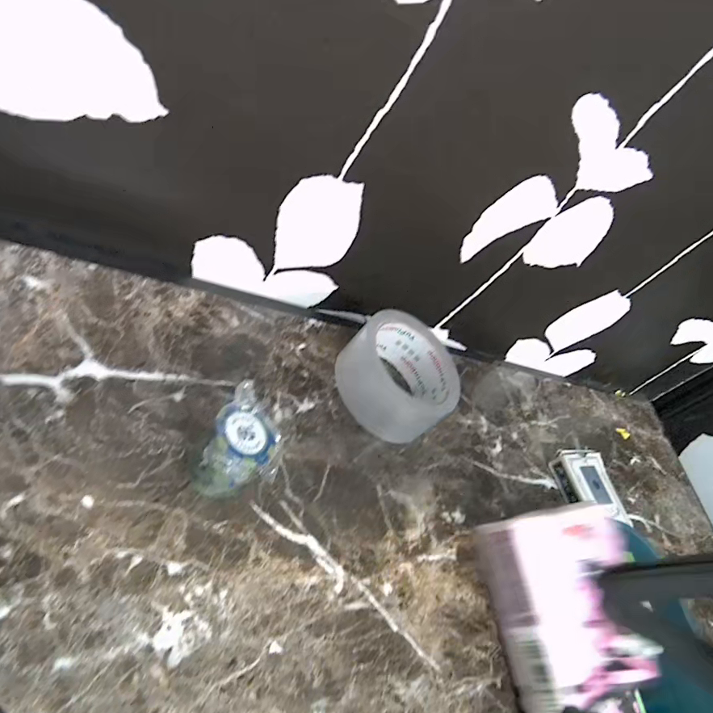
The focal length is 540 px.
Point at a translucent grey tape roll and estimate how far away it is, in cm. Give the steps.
Pixel: (396, 406)
Edges: (354, 336), (439, 421)
Size in the image = √((439 − 354)² + (421 − 336)²) = 120 px
Physical size ≈ 9.4 cm
Distance from the camera = focal length × physical size / size in the image = 540 × 9.4 / 120 = 42.3 cm
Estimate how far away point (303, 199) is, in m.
0.420
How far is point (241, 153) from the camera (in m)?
0.379
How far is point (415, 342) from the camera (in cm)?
48.5
